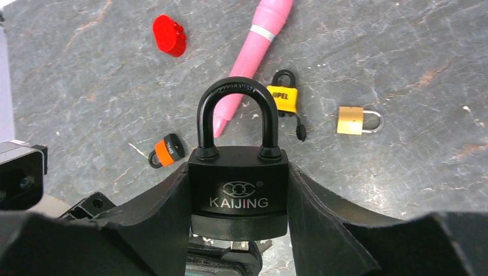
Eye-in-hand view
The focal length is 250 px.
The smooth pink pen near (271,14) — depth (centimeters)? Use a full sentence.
The estimated depth of the smooth pink pen near (271,14) from the camera is 34 cm.

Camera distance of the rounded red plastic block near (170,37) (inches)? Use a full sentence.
The camera sees the rounded red plastic block near (170,37) at a depth of 16 in.

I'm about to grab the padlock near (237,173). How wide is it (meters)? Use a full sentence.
The real width of the padlock near (237,173) is roughly 0.05 m.

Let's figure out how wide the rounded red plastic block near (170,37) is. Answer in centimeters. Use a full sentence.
The rounded red plastic block near (170,37) is roughly 5 cm across.

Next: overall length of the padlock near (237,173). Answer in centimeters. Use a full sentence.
At its longest, the padlock near (237,173) measures roughly 9 cm.

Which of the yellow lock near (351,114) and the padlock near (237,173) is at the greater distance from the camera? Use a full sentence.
From the camera's viewpoint, the farther of the yellow lock near (351,114) and the padlock near (237,173) is the yellow lock.

